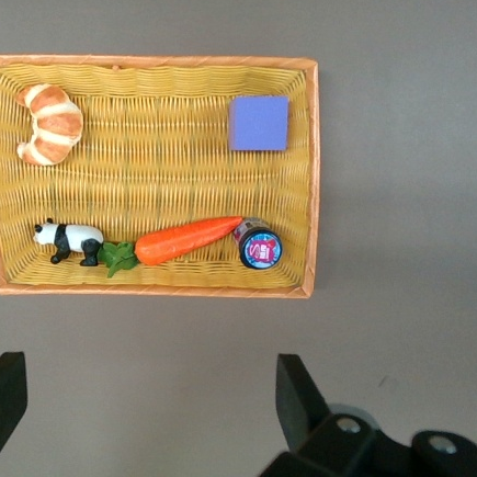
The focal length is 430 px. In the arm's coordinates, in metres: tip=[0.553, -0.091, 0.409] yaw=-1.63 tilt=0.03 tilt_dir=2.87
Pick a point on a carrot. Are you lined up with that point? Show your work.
Carrot: pixel (156, 247)
Where the gripper would land: (171, 232)
Gap right in the image ≈ -0.021 m
Gap up in the image ≈ -0.017 m
Image right, in the arm's axes = (cos(yaw), sin(yaw)) = (cos(-1.63), sin(-1.63)) = (-0.059, -0.998)
Image up, in the arm's axes = (-sin(yaw), cos(yaw)) = (0.998, -0.059)
Move = gap right × image right + gap up × image up = -0.021 × (-0.059, -0.998) + (-0.017) × (0.998, -0.059) = (-0.016, 0.022) m
Target = tip + move = (0.553, -0.091) + (-0.016, 0.022) = (0.537, -0.069) m
Distance to move = √((-0.016)² + 0.022²) = 0.027 m
Lined up (within 0.02 m)? 0.027 ≥ 0.02, so no
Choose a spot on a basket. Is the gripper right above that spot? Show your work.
Basket: pixel (150, 165)
Where the gripper would land: (171, 232)
Gap right in the image ≈ -0.027 m
Gap up in the image ≈ 0.088 m
Image right, in the arm's axes = (cos(yaw), sin(yaw)) = (cos(-1.63), sin(-1.63)) = (-0.059, -0.998)
Image up, in the arm's axes = (-sin(yaw), cos(yaw)) = (0.998, -0.059)
Move = gap right × image right + gap up × image up = -0.027 × (-0.059, -0.998) + 0.088 × (0.998, -0.059) = (0.089, 0.022) m
Target = tip + move = (0.553, -0.091) + (0.089, 0.022) = (0.642, -0.069) m
Distance to move = √(0.089² + 0.022²) = 0.092 m
Lined up (within 0.02 m)? 0.092 ≥ 0.02, so no
